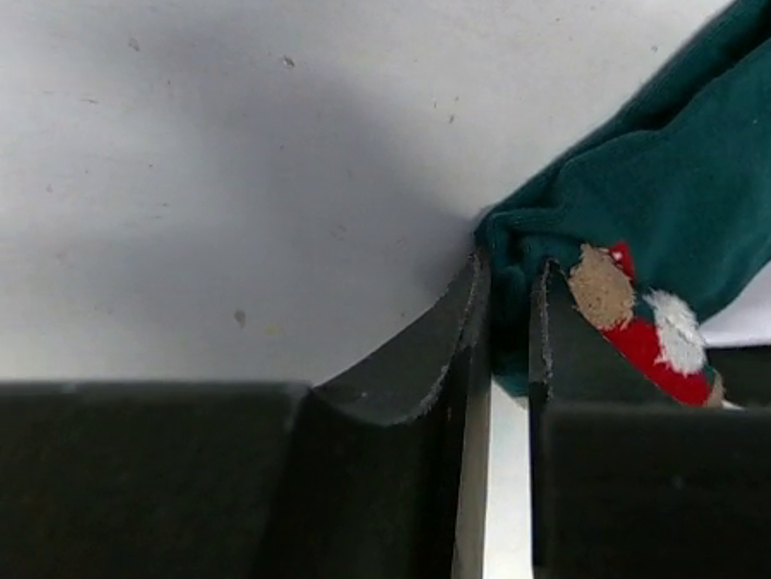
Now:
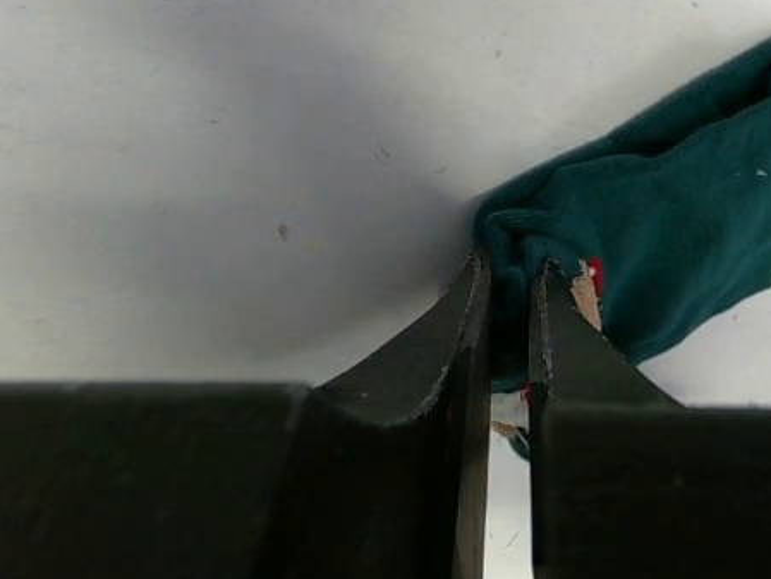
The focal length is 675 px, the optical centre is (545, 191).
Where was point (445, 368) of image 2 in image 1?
on the gripper
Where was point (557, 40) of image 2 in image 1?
[514, 98]
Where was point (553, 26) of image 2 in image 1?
[509, 85]
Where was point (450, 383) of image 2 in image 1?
on the gripper
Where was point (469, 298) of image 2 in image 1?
on the gripper
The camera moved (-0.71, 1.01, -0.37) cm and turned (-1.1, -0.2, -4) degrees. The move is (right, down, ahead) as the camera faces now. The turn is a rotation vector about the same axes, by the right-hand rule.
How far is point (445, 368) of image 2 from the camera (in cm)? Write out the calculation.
In image 1: it moves with the camera, so can't triangulate
Depth ≈ 8.6 cm
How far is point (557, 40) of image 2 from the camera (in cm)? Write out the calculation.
In image 1: (514, 98)
Lens distortion: small
With the camera's turn undone = (514, 98) rotated by (1.1, 0.2, 4) degrees = (523, 83)
Disparity in y = 83 − 40 = 43 px
Pixels from centre = 83 − 191 = -108 px
Depth = (focal length × move down − pixels from centre × move ahead) / disparity = (675 × 1.01 − (-108) × (-0.37)) / 43 = (681.75 − 39.96) / 43 = 641.79 / 43 = 14.9 cm
